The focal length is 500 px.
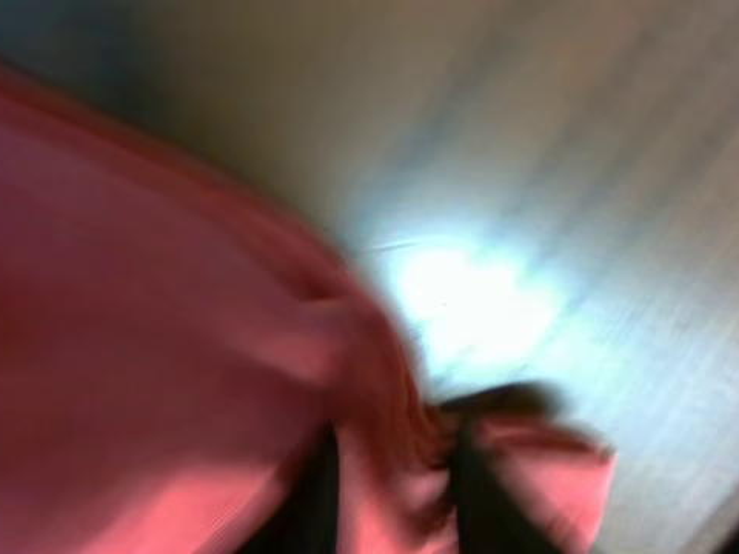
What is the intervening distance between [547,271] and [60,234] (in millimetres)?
87

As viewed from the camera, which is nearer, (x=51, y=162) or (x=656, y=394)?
(x=51, y=162)

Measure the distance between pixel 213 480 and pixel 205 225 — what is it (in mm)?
52

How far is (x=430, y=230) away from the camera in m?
0.09

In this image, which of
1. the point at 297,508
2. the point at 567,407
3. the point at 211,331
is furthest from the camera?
the point at 567,407

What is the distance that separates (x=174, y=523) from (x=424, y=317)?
66mm

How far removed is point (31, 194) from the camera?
76 millimetres

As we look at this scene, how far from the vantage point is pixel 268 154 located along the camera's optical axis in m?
0.08

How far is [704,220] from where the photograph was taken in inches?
4.14

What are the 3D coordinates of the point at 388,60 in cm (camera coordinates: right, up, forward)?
(0.3, 3.4, 7.9)

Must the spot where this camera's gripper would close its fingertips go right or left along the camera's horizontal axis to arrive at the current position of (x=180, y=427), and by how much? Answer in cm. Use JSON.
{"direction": "left", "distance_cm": 4.0}

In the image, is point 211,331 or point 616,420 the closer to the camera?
point 211,331

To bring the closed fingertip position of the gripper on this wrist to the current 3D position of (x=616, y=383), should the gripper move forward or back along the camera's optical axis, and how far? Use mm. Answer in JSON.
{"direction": "forward", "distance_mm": 24}

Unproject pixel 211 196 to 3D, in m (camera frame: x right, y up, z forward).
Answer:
(-0.025, 0.013, 0.081)

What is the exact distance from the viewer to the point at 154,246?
0.08 metres

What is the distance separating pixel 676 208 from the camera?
0.10 metres

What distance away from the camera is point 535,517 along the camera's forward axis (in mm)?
61

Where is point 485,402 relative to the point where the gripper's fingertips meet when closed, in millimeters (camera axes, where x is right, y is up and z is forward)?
(22, 6, 17)

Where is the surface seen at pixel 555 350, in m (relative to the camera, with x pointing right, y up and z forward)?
(0.042, -0.016, 0.110)

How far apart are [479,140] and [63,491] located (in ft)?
0.33

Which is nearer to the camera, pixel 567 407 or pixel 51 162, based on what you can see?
pixel 51 162

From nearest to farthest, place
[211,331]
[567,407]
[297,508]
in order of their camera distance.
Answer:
[297,508] → [211,331] → [567,407]

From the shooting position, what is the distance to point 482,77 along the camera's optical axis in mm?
83

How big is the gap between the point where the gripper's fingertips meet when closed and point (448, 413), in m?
0.02

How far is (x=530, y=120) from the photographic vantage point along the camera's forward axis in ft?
0.29
